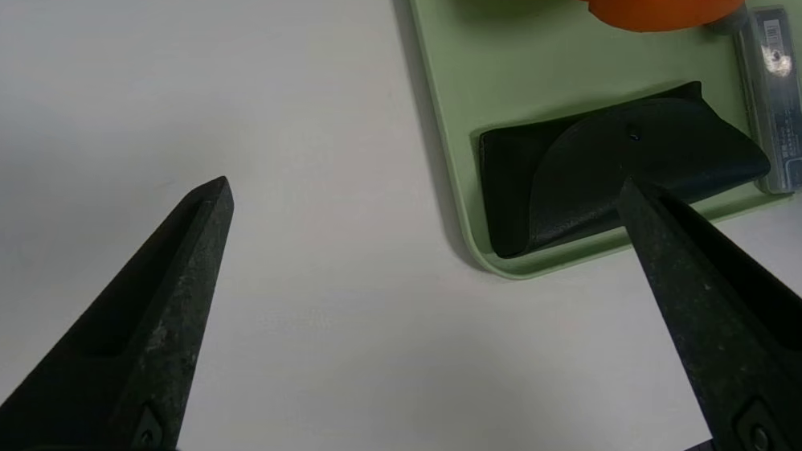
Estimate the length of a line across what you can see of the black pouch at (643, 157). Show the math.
Real span ≈ 16.2 cm
Edge pixels: (484, 198), (743, 133)
Apparent span = √((743 - 484)² + (198 - 133)²) = 267 px
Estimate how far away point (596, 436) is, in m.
0.317
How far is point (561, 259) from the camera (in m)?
0.308
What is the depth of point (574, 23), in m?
0.320
